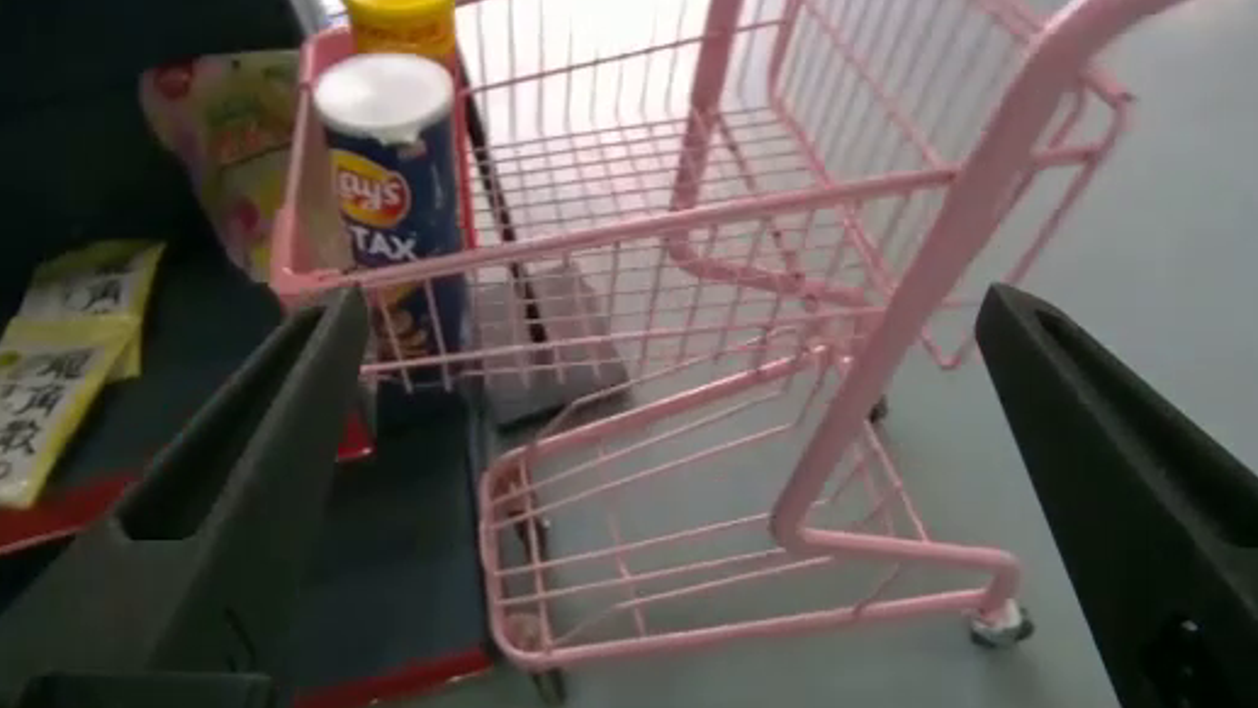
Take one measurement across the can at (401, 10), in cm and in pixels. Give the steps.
Physical size ≈ 6.3 cm
Opposite edges: (346, 10), (453, 10)
Size in pixels = 453 - 346 = 107 px
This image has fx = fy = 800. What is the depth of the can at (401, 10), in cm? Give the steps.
Distance = focal length * physical size / size in pixels = 800 * 6.3 / 107 = 47.1 cm
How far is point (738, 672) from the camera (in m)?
1.036
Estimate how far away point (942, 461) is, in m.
1.206
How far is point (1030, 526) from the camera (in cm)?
112.9
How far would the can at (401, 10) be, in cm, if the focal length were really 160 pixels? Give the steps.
Distance = focal length * physical size / size in pixels = 160 * 6.3 / 107 = 9.4 cm
